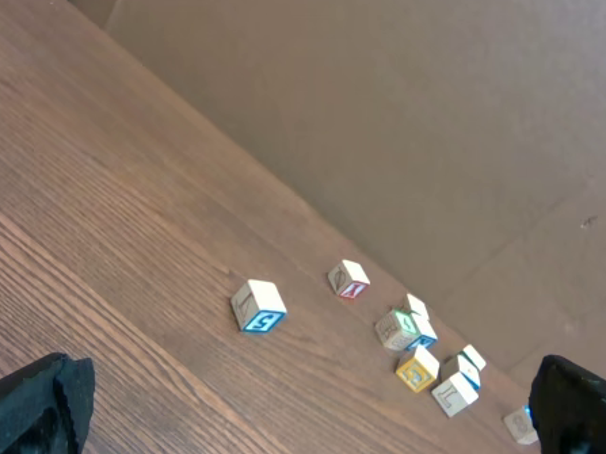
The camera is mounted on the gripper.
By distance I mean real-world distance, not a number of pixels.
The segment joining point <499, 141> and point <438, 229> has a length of 14 centimeters.
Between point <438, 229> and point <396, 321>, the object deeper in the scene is point <438, 229>.
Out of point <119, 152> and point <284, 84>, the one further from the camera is point <284, 84>.
